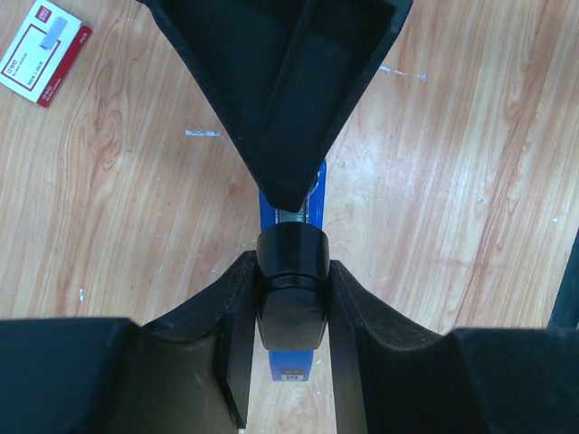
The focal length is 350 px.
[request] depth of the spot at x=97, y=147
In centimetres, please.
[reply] 26.8
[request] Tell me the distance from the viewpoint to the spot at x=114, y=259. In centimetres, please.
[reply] 27.1
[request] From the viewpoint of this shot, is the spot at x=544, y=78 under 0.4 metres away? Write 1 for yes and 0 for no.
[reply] 1
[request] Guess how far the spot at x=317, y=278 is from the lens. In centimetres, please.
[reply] 11.6
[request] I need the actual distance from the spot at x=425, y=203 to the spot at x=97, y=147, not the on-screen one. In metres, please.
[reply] 0.254
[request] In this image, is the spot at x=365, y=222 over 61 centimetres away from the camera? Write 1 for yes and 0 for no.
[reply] 0
